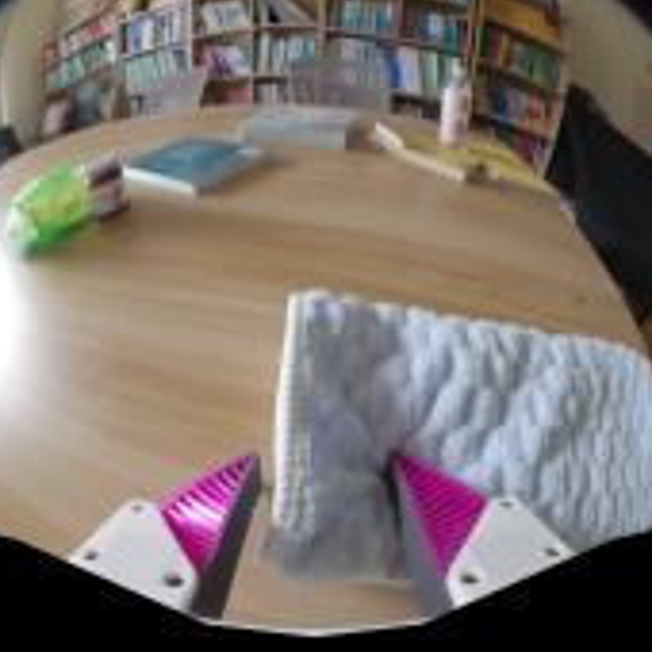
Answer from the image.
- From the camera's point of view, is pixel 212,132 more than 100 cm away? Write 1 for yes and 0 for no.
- 0
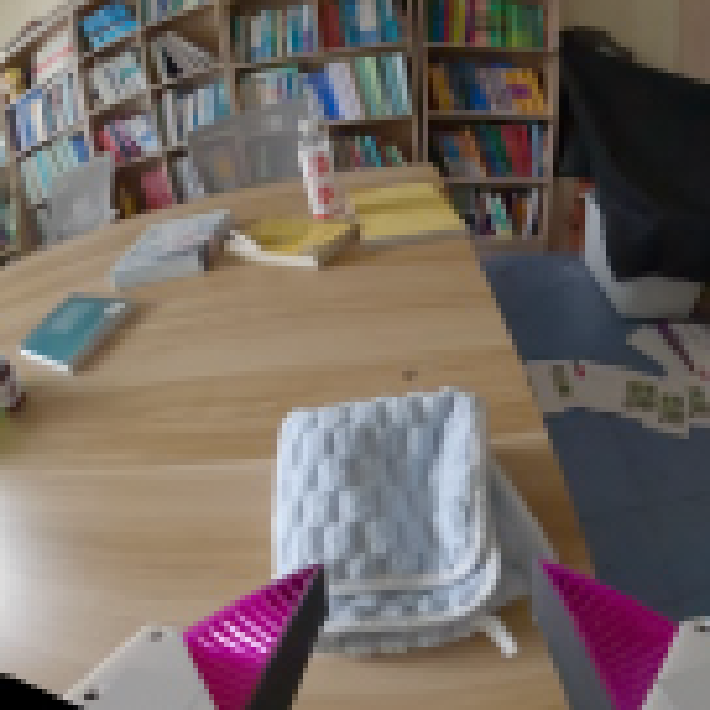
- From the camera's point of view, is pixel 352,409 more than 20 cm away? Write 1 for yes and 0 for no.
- 1
